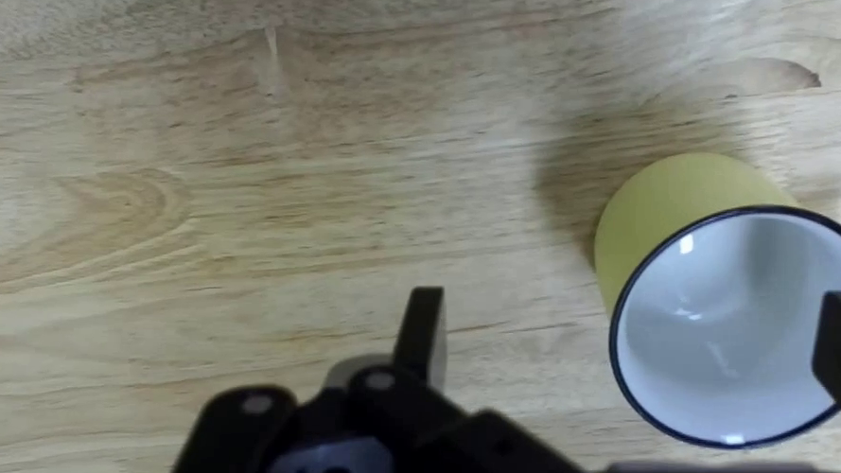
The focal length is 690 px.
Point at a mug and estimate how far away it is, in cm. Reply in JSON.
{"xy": [722, 262], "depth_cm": 31.6}
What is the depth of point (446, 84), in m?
0.290
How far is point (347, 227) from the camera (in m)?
0.313
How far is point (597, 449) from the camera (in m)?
0.364
